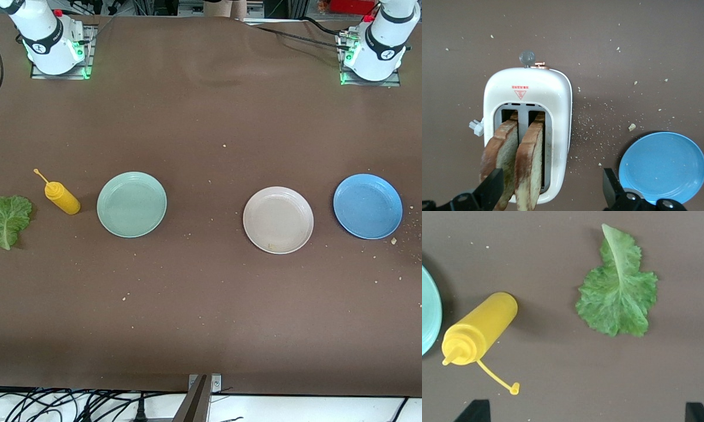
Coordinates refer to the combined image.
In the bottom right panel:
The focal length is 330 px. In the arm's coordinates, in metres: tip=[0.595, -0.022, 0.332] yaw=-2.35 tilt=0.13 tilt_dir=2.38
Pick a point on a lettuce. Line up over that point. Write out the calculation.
Lettuce: pixel (617, 292)
Spot straight below the gripper: (602, 274)
Error right in the picture ≈ 0.022 m
Error up in the picture ≈ -0.023 m
Picture right, in the arm's axes = (cos(yaw), sin(yaw)) = (cos(-2.35), sin(-2.35)) = (-0.703, -0.711)
Picture up, in the arm's axes = (-sin(yaw), cos(yaw)) = (0.711, -0.703)
Move = error right × picture right + error up × picture up = 0.022 × (-0.703, -0.711) + (-0.023) × (0.711, -0.703) = (-0.032, 0.001) m
New position = tip + move = (0.595, -0.022) + (-0.032, 0.001) = (0.563, -0.021) m
Distance to move = √((-0.032)² + 0.001²) = 0.032 m
Lined up before moving (within 0.02 m)? 0.032 ≥ 0.02, so no
